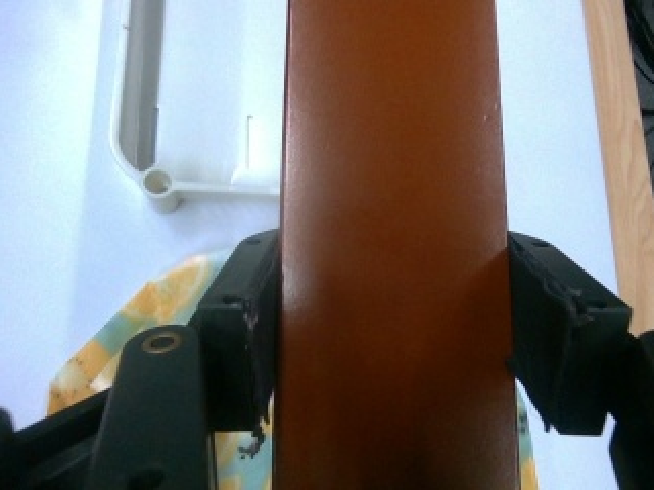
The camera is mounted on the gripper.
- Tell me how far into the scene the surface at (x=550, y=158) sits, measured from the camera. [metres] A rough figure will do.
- Roughly 0.34 m.
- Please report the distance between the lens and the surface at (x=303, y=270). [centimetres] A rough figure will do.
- Roughly 9 cm.
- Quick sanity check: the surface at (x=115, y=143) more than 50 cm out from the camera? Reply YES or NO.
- NO.
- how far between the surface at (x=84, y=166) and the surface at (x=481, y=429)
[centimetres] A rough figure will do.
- Roughly 25 cm.
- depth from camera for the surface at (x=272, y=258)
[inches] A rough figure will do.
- Roughly 3 in.
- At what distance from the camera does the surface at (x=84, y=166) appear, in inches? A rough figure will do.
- Roughly 10 in.
